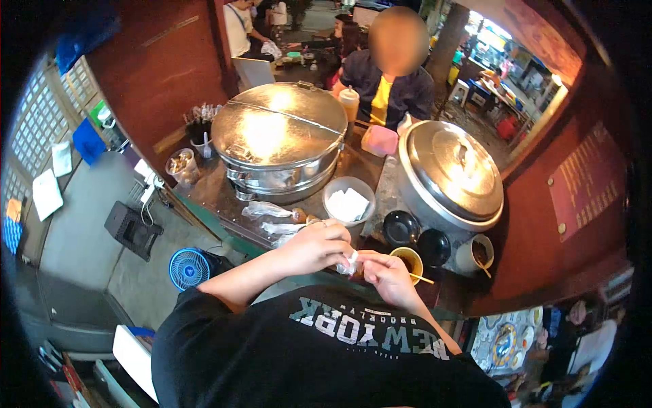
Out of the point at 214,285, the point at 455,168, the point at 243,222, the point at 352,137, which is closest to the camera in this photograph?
the point at 214,285

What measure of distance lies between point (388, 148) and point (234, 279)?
0.682 meters

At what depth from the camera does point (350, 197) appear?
1.233 meters

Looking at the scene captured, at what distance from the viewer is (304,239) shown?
32.6cm

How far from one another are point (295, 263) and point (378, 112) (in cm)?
84.1

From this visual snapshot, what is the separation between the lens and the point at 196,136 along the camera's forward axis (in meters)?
0.624

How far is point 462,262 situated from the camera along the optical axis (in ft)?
1.874

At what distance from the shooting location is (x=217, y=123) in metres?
0.498

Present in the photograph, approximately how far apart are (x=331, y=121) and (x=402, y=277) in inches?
17.21

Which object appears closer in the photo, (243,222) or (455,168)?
(455,168)

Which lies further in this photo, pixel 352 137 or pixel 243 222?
pixel 352 137

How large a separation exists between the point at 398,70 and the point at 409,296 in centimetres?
86.4

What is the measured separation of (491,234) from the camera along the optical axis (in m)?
0.555

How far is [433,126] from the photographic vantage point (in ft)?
1.920

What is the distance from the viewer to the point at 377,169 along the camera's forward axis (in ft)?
2.388

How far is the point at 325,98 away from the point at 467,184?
495 mm

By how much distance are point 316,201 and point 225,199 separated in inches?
11.92

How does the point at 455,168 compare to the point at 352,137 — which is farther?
the point at 352,137

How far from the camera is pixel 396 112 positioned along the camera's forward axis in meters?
0.853

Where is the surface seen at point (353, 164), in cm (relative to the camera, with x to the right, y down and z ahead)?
(10.6, -17.8, 73.1)

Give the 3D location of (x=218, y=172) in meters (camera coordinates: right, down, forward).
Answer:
(-0.381, -0.152, 0.681)

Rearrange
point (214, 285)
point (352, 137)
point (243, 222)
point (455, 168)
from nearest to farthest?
point (214, 285)
point (455, 168)
point (243, 222)
point (352, 137)

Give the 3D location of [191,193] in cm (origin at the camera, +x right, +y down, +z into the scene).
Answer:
(-47.0, -7.4, 63.5)
